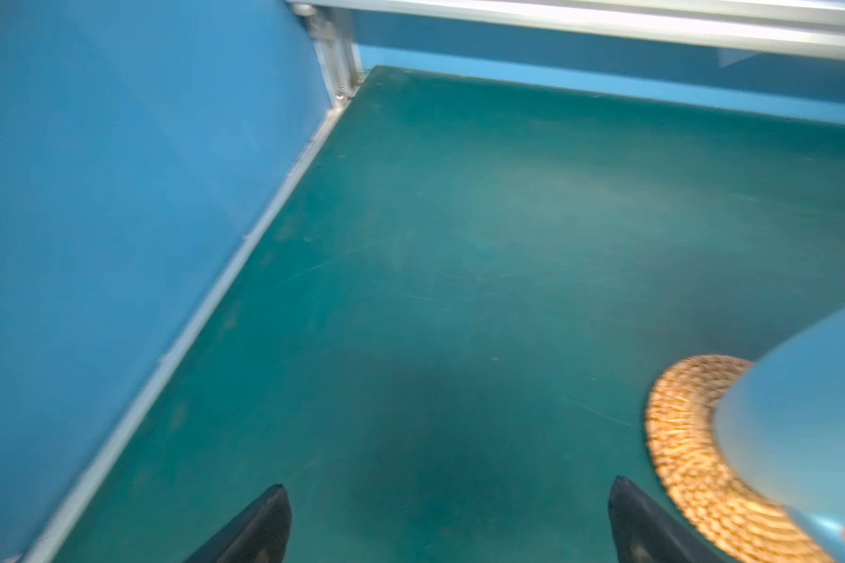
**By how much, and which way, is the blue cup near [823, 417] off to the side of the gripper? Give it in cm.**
13.3 to the right

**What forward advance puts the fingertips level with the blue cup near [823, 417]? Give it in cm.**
1.9

